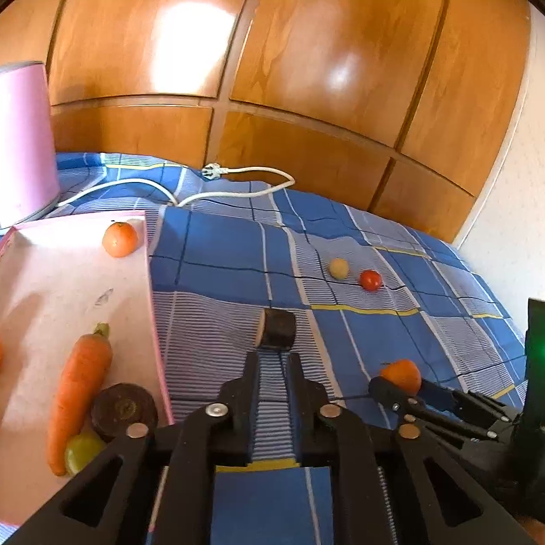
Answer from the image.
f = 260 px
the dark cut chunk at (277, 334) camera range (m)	0.19
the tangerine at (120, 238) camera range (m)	0.22
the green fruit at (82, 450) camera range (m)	0.09
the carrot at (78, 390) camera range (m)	0.11
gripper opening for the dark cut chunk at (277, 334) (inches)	1
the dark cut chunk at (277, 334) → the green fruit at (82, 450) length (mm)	154
